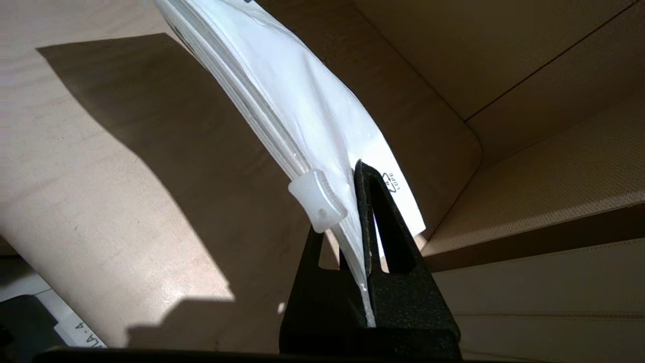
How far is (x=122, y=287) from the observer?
195 millimetres

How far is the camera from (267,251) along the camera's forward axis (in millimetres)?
232

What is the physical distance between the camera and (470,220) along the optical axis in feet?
0.829

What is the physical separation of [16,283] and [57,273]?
0.561 metres

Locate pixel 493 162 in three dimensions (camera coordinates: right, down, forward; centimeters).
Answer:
(16.9, -1.8, 32.1)

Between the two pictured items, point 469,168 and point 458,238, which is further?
point 469,168

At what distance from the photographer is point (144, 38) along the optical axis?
257 millimetres

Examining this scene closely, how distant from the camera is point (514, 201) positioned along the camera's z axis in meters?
0.224

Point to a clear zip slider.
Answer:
(318, 200)

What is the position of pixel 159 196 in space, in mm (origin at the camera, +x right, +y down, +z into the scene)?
(-109, 11, 219)

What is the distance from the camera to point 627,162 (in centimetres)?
17.3

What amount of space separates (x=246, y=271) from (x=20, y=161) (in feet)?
0.504

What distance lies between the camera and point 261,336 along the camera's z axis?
211mm

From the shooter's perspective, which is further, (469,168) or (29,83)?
(469,168)

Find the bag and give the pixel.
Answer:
[297, 101]

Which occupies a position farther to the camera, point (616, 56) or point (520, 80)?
point (520, 80)

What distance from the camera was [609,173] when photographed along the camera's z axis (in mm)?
174

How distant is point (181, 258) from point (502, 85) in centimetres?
31.4

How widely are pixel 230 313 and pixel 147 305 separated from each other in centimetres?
4.9
